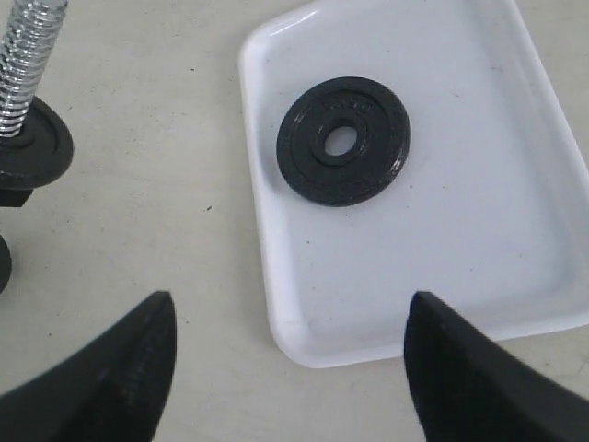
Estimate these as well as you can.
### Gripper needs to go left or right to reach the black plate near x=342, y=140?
Right for the black plate near x=342, y=140.

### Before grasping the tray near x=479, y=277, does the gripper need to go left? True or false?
False.

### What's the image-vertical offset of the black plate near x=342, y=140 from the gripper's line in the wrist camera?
Jog 0.2 centimeters up.

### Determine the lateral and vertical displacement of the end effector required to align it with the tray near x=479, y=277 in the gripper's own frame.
Move 10.8 centimeters right and 5.9 centimeters down.

